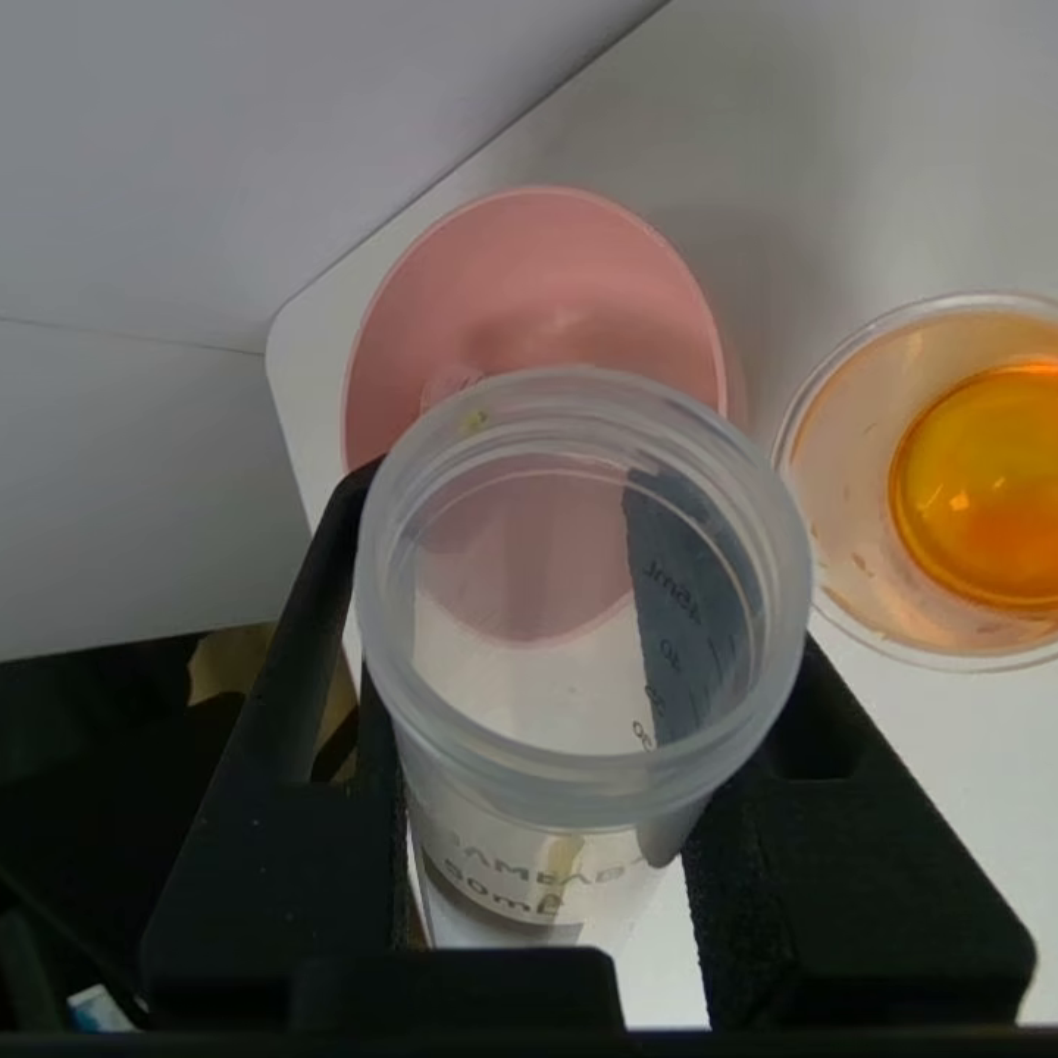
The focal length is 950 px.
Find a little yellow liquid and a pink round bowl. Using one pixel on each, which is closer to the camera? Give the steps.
Little yellow liquid: pixel (1024, 465), depth ~ 28.2 cm
Pink round bowl: pixel (542, 284), depth ~ 34.6 cm
Compare the depths: 28.2 < 34.6
Closer: little yellow liquid
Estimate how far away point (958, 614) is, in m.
0.30
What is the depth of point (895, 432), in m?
0.30
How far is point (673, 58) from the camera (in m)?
0.35
